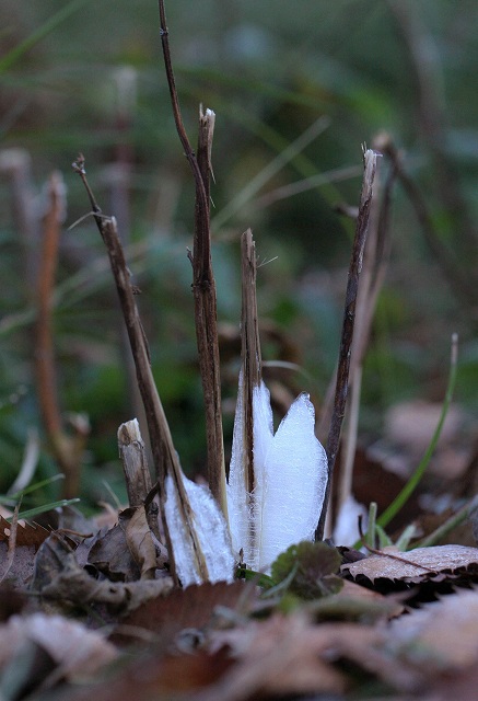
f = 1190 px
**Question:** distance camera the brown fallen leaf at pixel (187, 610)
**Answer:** Close to 33.5 centimeters.

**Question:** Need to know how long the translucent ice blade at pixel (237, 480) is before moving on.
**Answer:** Probably 5.8 centimeters.

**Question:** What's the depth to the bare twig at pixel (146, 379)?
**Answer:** Looks like 34.4 centimeters.

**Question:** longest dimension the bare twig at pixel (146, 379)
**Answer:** 12.8 centimeters.

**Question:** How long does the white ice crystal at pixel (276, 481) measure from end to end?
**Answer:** About 5.6 centimeters.

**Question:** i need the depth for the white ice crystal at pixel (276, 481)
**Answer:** About 37.5 centimeters from the camera.

